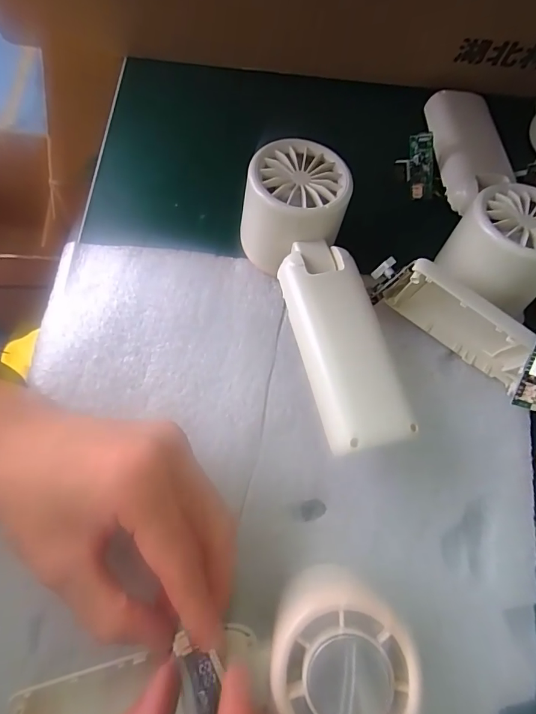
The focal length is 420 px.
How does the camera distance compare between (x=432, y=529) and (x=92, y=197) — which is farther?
(x=92, y=197)

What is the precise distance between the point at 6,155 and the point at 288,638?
89.4 cm

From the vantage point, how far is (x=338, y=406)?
19.3 centimetres

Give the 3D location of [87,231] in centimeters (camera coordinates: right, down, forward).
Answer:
(-11.5, -7.9, 26.7)

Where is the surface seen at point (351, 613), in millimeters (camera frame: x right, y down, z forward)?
(32, 97, 159)

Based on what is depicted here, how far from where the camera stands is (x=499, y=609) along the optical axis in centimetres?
20.8

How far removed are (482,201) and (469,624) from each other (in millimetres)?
211

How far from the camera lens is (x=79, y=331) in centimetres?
24.4

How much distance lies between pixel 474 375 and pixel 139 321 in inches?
7.65

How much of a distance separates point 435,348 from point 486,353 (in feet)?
0.088

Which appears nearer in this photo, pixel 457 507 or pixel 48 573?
pixel 48 573

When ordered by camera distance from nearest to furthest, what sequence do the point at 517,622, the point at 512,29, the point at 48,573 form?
the point at 48,573
the point at 517,622
the point at 512,29

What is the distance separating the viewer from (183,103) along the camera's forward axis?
0.293m

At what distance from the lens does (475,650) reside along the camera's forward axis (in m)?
0.204

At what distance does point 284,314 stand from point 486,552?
0.163 meters

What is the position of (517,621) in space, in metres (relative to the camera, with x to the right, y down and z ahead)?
(0.123, 0.131, 0.207)

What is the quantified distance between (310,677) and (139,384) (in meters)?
0.157

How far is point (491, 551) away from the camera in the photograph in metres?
0.215

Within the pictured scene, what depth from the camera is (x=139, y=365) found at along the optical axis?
0.782 ft

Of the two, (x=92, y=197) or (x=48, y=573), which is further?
(x=92, y=197)

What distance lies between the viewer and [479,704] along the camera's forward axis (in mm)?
198

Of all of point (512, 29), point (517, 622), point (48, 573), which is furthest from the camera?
point (512, 29)

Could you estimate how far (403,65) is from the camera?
28.2cm
